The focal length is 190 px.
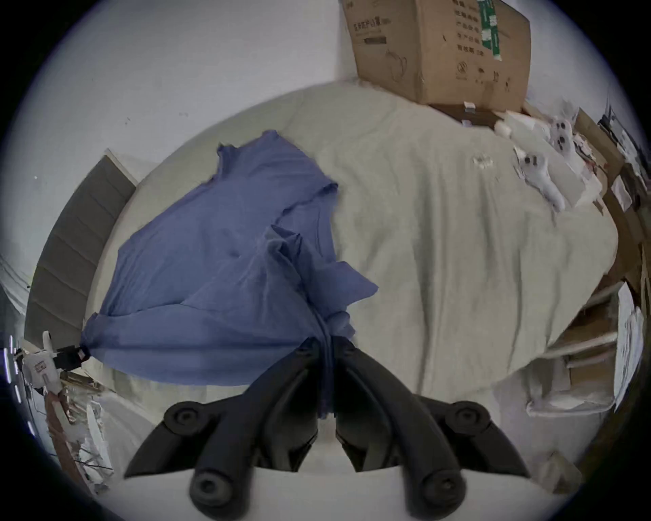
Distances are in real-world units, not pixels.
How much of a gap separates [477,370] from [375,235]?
0.571 ft

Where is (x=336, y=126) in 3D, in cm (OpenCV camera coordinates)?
(2.4, -29.8, 36.1)

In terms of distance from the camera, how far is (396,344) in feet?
0.49

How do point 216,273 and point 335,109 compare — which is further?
point 335,109

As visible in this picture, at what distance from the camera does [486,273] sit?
0.16 m

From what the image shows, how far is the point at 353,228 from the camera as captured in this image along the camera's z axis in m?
0.22

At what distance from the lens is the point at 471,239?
0.579ft

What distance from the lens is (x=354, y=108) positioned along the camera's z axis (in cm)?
41.2

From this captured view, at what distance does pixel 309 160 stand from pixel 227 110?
34.87 inches

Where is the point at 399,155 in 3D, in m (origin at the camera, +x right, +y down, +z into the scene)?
(0.121, -0.172, 0.269)

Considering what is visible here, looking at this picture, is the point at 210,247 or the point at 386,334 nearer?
the point at 386,334

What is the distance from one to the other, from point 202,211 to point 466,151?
50.2 centimetres

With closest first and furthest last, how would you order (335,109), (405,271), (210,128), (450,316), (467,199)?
(450,316) < (405,271) < (467,199) < (335,109) < (210,128)

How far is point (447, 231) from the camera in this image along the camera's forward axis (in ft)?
0.62

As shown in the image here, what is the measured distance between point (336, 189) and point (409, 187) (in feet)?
0.33

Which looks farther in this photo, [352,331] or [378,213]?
[378,213]

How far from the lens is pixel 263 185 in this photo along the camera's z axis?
0.989ft

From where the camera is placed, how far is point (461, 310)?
5.81 inches

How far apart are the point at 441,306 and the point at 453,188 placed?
0.17 m

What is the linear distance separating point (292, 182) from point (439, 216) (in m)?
0.22

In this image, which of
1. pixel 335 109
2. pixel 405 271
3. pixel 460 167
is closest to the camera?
pixel 405 271

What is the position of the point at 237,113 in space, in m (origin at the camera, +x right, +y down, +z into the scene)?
(-0.460, -0.769, 0.740)

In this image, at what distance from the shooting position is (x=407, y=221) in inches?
8.12
